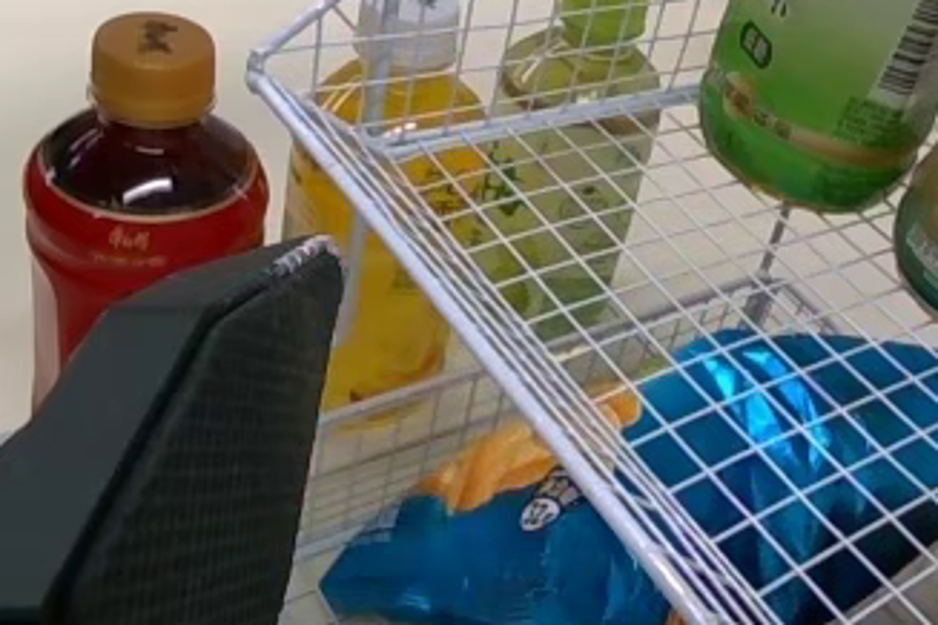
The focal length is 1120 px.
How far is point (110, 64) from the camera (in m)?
0.284
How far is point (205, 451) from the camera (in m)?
0.072
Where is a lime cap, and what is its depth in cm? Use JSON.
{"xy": [600, 7], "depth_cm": 37.3}
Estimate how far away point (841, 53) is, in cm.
26.7
